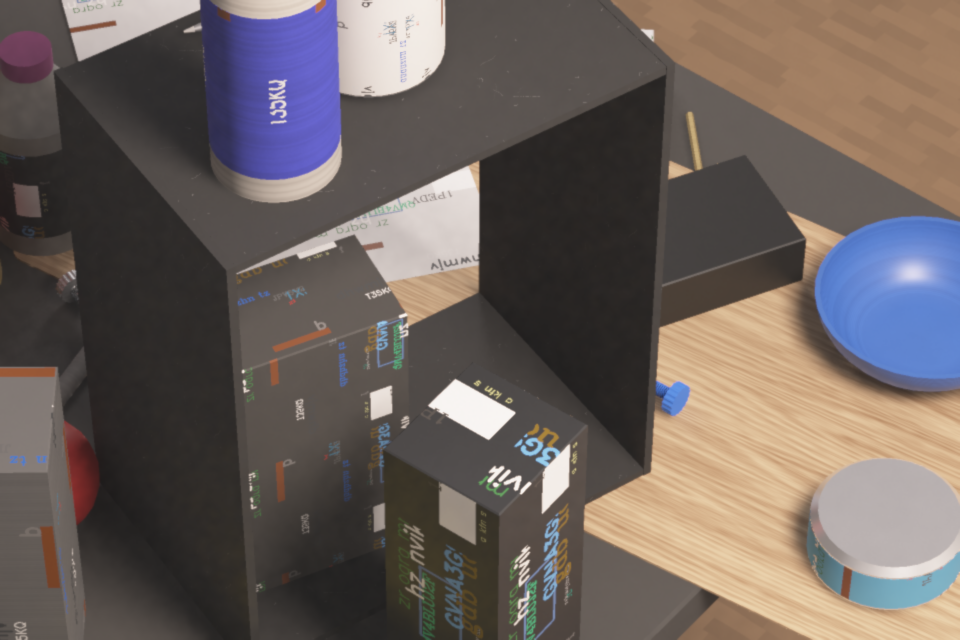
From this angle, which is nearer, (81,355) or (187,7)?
(81,355)

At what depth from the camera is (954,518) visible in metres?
1.94

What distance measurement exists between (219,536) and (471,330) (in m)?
0.27

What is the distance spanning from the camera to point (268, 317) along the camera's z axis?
1.84 m

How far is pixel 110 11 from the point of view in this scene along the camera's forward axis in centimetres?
227.3

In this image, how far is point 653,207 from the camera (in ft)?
6.11

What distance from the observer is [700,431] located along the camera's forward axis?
203.3 centimetres

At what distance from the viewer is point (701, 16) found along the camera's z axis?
3511mm

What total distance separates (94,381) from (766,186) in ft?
1.41

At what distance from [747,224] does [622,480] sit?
0.19 meters

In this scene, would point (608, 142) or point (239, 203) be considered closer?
point (239, 203)

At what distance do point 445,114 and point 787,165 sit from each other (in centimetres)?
46.6

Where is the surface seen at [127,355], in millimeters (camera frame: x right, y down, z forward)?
(-182, 18, 1869)

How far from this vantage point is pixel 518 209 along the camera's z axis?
200.6 centimetres

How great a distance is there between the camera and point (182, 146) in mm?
1746

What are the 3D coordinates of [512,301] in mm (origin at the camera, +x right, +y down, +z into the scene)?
(19, -11, 2064)

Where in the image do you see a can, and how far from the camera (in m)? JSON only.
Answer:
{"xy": [885, 533], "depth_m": 1.937}

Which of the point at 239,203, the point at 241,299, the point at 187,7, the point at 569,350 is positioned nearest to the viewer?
the point at 239,203
